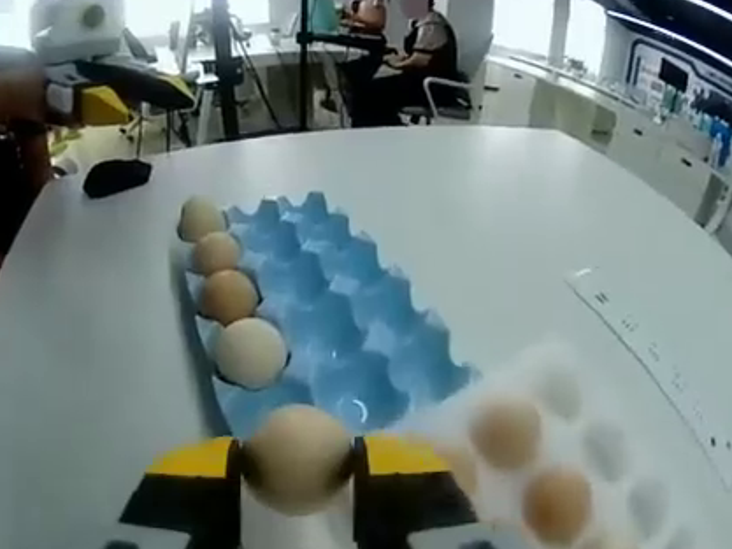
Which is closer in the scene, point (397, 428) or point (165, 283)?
point (397, 428)

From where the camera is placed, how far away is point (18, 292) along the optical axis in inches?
9.12

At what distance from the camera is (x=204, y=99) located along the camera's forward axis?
1.690 metres

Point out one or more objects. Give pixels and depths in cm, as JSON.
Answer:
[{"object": "worktop", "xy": [487, 211], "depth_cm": 43.3}, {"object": "tray egg", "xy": [506, 432], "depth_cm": 16.7}]

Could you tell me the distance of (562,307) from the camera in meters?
0.311

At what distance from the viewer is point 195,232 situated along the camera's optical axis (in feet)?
0.898

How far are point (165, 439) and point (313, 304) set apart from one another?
12.8 centimetres

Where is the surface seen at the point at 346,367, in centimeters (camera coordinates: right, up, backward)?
(-1.0, -5.4, -20.8)

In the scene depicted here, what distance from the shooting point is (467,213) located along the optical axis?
1.385ft

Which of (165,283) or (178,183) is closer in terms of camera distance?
(165,283)

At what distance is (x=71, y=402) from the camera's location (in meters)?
0.173

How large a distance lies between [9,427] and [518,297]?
0.416m

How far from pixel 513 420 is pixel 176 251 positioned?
30.2 centimetres

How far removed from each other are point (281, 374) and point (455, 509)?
0.449 ft

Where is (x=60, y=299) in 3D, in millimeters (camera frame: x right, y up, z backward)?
(-260, -24, -237)

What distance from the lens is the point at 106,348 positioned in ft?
0.699

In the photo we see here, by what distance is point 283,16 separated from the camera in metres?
3.443

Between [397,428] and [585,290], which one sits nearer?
[397,428]
